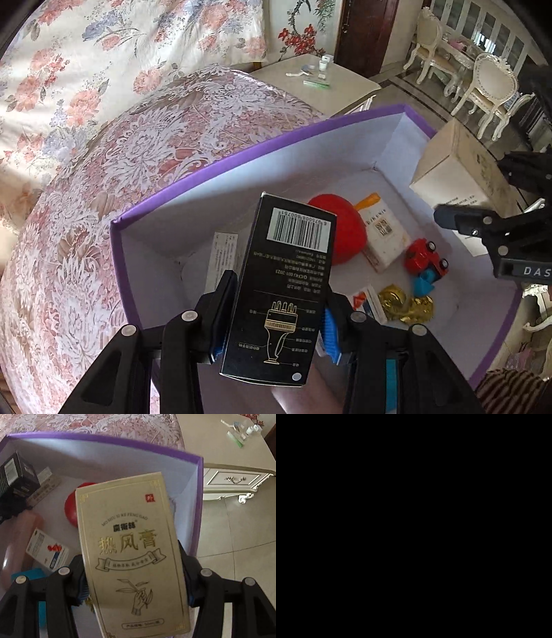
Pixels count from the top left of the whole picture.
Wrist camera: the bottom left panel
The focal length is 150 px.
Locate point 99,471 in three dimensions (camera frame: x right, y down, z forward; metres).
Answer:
(-0.056, -0.079, 0.211)

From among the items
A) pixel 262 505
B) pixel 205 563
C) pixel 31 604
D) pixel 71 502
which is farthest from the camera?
pixel 262 505

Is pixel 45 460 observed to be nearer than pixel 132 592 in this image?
No

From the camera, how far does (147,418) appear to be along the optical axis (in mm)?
295

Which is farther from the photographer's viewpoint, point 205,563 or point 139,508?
point 205,563

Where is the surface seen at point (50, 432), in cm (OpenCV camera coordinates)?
(-11.3, -11.4, 14.6)

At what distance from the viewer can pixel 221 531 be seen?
3.133 feet

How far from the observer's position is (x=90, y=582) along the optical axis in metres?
0.07

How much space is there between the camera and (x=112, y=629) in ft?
0.24

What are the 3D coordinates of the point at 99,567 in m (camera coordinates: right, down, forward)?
(-0.020, 0.022, 0.076)

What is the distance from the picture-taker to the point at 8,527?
0.20 metres

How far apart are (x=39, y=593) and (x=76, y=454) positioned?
0.18m

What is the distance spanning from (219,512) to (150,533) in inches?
42.25

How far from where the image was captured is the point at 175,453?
14.2cm

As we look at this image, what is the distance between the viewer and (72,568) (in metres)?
0.08

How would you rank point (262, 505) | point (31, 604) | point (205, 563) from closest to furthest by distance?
point (31, 604) → point (205, 563) → point (262, 505)

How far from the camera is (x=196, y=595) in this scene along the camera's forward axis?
0.07 meters

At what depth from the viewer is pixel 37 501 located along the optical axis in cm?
23.2

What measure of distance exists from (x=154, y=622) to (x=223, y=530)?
3.473 feet

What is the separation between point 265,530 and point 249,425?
2.740 feet

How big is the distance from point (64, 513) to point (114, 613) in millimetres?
205

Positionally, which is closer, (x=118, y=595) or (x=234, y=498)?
(x=118, y=595)
